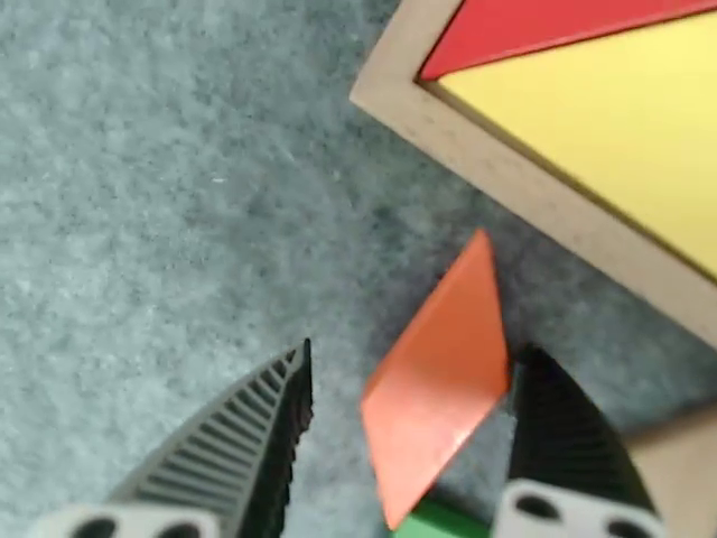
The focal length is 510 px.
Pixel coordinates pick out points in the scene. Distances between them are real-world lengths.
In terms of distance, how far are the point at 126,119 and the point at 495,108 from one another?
0.269 feet

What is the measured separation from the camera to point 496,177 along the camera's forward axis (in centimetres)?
9.7

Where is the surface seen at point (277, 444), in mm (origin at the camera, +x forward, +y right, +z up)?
(94, -13, -33)

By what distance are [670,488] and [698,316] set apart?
3.6cm

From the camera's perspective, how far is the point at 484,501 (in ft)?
0.415

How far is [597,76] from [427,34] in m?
0.031

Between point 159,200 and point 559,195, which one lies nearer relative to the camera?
point 559,195

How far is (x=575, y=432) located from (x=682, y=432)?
0.106 feet

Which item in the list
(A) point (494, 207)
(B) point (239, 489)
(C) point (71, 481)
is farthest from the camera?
(C) point (71, 481)

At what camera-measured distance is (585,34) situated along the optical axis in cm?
8.5

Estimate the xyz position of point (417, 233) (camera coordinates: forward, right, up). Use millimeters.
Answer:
(110, 15, 6)

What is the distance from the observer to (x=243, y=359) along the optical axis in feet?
0.419

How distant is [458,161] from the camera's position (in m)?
0.098

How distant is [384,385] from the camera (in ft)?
0.359

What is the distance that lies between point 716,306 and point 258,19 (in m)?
0.105

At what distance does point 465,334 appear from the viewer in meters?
0.106

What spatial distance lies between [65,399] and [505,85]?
13.8 centimetres

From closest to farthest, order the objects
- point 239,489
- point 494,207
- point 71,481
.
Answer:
point 239,489 → point 494,207 → point 71,481

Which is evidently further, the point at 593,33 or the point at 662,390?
the point at 662,390

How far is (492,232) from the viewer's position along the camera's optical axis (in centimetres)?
10.7

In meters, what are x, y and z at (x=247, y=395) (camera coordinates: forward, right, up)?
(0.101, -0.020, -0.026)

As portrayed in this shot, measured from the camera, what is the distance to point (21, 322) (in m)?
0.139
